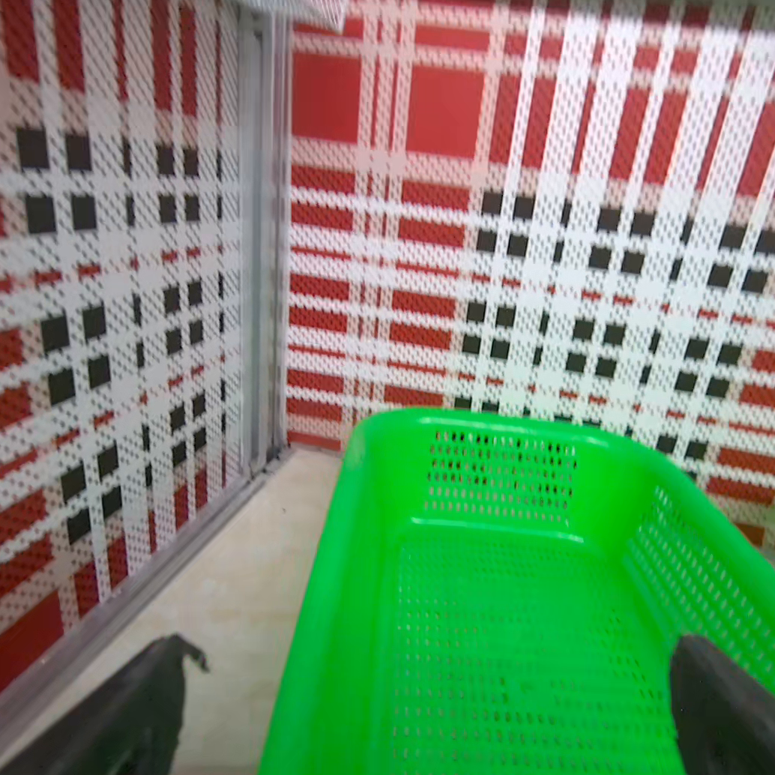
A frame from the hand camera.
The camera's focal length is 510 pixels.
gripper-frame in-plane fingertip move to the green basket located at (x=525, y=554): Right 8.6 cm, then down 23.4 cm.
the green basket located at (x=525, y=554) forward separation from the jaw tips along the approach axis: 26.2 cm.
